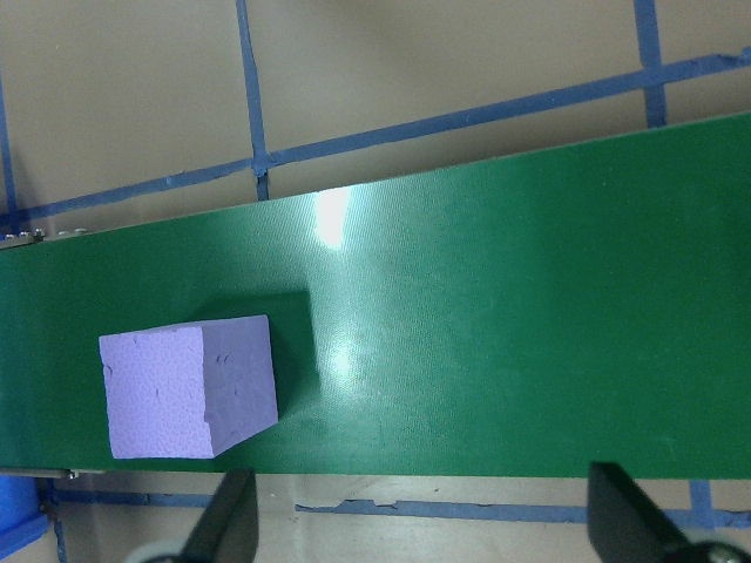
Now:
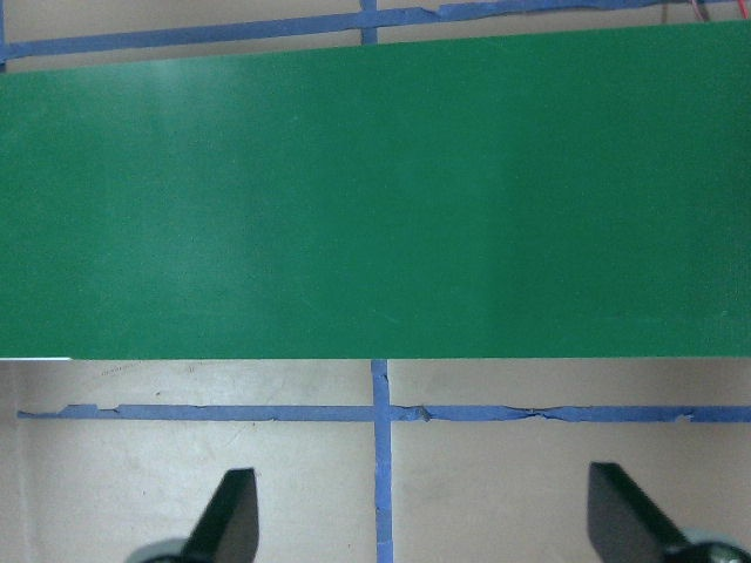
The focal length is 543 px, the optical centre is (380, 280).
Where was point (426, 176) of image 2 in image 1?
out of view
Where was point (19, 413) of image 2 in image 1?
[297, 507]
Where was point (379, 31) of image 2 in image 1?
[666, 88]
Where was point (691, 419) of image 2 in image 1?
out of view
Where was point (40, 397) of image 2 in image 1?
[317, 491]
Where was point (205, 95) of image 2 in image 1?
[511, 194]
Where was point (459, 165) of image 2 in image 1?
out of view
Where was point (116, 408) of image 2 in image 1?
[394, 504]
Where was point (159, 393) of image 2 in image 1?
[438, 490]
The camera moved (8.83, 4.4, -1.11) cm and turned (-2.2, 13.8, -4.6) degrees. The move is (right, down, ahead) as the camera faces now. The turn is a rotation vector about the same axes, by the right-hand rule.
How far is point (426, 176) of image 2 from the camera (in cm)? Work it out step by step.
In image 1: out of view, so can't triangulate
Estimated depth ≈ 25.8 cm
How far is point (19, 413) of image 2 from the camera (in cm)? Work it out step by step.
In image 1: (297, 507)
Lens distortion: small
With the camera's turn undone = (297, 507) rotated by (2.2, -13.8, 4.6) degrees = (139, 485)
Disparity in x = 139 - 19 = 120 px
Pixels from centre = 139 - 380 = -241 px
Depth = (focal length * move right - pixels from centre * move ahead) / disparity = (543 * 8.83 - (-241) * (-1.11)) / 120 = (4794.69 - 267.51) / 120 = 4527.18 / 120 = 37.7 cm
